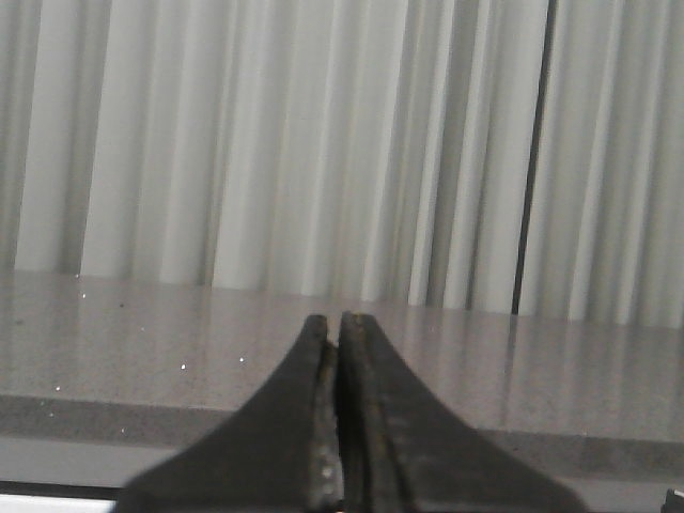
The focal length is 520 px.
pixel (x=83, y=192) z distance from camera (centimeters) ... 115
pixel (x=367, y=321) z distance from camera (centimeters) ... 12
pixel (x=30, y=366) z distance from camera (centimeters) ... 58
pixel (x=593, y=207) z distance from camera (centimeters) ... 116
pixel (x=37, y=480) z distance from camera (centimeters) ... 52
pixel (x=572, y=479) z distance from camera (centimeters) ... 54
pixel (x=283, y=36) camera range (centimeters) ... 112
